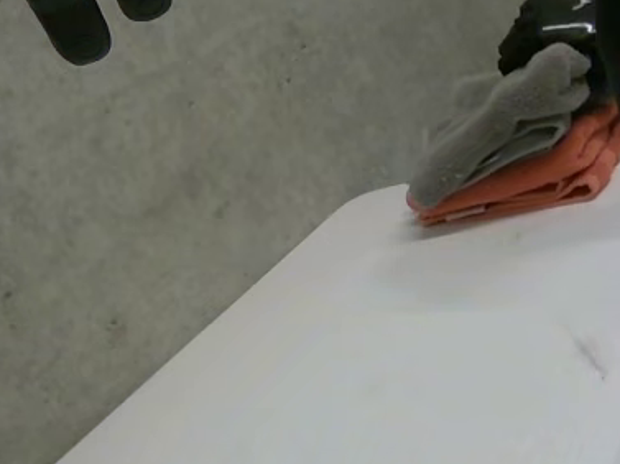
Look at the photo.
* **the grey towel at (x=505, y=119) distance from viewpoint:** 59.4 cm.
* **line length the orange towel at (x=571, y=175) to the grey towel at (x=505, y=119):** 8.2 cm.
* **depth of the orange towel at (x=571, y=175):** 60.0 cm.
